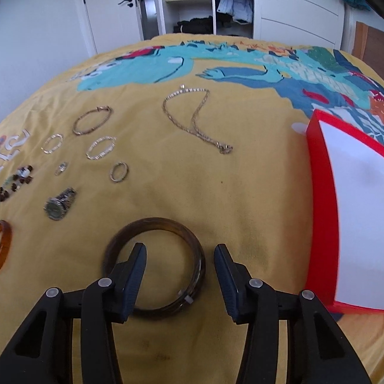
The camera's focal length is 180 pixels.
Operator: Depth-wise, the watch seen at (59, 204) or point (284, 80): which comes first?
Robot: watch seen at (59, 204)
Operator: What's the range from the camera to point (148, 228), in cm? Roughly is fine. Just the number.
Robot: 13
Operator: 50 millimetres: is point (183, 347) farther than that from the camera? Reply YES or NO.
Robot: YES
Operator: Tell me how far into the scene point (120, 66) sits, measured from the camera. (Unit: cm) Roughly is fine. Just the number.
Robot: 42
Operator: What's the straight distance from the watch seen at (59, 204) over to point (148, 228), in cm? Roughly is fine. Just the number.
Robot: 10
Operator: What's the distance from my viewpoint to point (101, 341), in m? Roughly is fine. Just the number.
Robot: 0.04
